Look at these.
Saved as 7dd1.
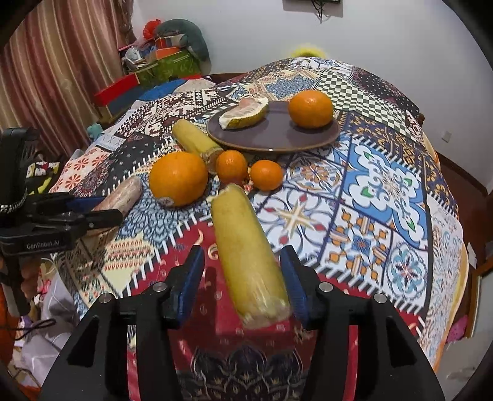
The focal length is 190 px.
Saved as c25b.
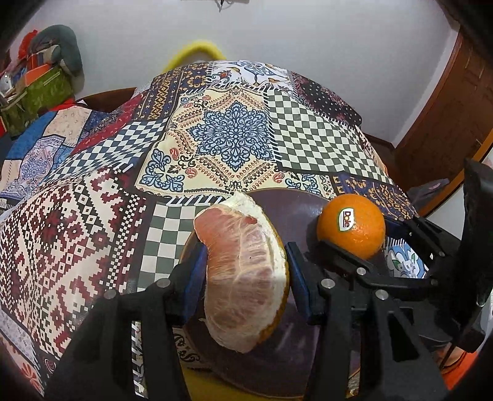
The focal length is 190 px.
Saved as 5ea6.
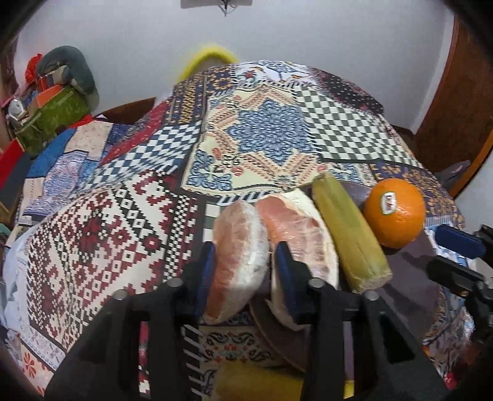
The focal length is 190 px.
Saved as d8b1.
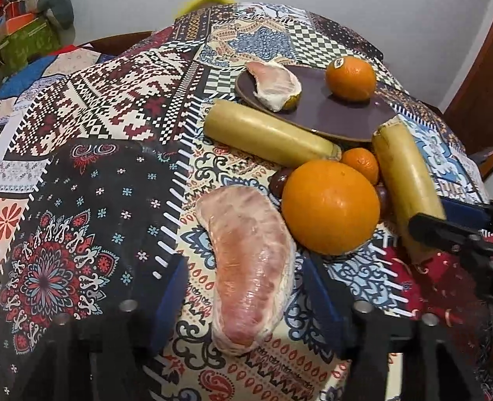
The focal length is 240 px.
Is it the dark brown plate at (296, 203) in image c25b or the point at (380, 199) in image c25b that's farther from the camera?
point at (380, 199) in image c25b
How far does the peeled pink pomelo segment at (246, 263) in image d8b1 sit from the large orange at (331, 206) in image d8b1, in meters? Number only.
0.052
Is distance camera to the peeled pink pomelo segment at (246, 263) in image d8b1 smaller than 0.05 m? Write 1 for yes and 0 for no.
0
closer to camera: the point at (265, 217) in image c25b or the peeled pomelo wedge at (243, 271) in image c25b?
peeled pomelo wedge at (243, 271) in image c25b
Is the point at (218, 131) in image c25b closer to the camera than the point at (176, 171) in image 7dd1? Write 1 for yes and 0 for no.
0
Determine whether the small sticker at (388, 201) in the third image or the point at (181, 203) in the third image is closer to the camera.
small sticker at (388, 201) in the third image
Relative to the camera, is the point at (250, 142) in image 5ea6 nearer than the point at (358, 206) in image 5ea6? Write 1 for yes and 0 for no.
0
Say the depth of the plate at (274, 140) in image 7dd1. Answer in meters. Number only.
0.243
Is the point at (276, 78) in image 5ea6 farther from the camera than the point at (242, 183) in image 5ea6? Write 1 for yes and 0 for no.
1
